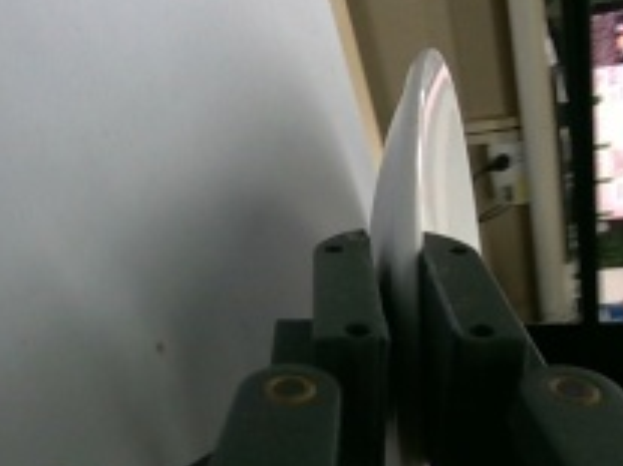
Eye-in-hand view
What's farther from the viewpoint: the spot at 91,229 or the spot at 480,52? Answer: the spot at 480,52
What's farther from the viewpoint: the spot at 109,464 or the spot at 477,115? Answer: the spot at 477,115
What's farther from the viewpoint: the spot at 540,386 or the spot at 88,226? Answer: the spot at 88,226
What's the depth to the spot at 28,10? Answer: 3.9in
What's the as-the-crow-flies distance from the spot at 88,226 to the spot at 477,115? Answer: 53.0in
